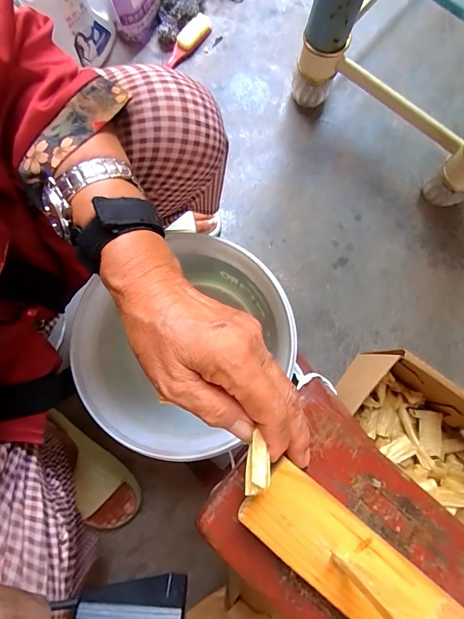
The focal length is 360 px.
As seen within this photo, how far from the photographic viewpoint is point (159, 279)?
230mm

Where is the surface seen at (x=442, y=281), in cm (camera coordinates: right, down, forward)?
(40.5, -5.6, 70.0)

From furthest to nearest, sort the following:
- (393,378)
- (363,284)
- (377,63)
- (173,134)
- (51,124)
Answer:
1. (377,63)
2. (363,284)
3. (393,378)
4. (173,134)
5. (51,124)

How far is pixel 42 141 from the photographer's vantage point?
0.778 ft

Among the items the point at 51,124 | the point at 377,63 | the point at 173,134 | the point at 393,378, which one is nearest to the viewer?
the point at 51,124

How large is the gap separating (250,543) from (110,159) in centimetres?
27.3

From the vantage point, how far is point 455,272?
0.702 meters

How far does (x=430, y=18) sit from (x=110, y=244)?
827 millimetres

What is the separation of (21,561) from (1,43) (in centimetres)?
34.7

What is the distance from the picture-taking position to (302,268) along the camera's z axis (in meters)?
0.701

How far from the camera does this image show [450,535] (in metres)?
0.249

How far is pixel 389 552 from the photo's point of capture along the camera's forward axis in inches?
9.11

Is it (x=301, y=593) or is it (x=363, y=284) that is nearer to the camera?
(x=301, y=593)

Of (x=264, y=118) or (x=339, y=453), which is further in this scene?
(x=264, y=118)

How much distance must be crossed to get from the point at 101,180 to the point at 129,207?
1.13 inches

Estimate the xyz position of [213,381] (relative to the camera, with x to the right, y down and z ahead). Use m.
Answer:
(-0.011, 0.040, 0.211)

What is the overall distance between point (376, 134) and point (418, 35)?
231 mm

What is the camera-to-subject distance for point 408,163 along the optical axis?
710 millimetres

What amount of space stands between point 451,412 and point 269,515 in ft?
1.164

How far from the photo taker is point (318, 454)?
253mm

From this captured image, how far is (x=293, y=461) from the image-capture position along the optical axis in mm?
237

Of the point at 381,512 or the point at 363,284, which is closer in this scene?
the point at 381,512

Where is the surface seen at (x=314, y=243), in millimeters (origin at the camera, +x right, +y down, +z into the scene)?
(160, -132, 702)
